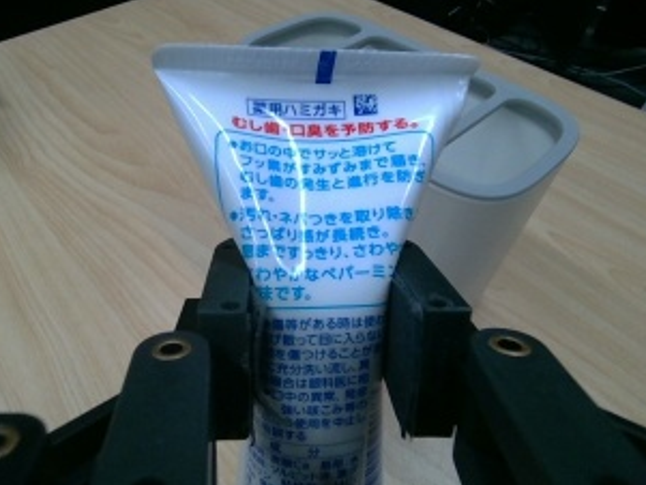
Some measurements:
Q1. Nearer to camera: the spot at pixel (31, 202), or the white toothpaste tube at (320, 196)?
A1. white toothpaste tube at (320, 196)

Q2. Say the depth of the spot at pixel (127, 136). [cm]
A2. 35.5

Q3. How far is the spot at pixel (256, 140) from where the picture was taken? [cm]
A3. 8.3

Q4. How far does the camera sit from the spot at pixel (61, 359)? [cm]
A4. 23.1

